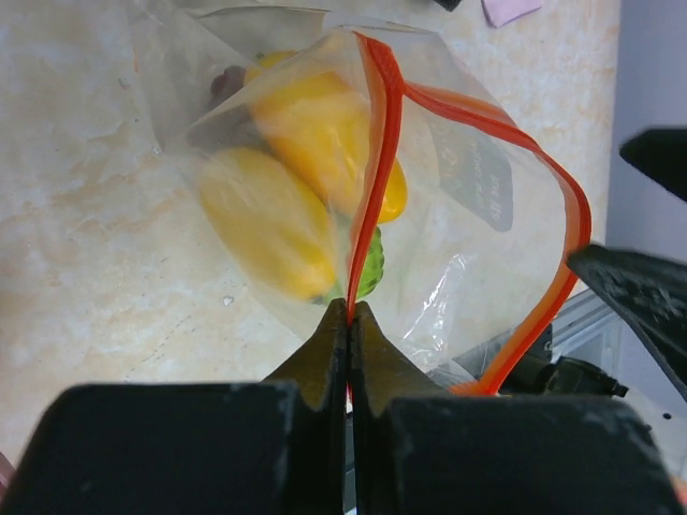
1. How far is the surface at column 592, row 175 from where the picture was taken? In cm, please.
60.2 cm
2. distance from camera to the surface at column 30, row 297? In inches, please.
10.9 in
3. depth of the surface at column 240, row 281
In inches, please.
13.9 in
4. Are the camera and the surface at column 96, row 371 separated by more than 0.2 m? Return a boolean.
true
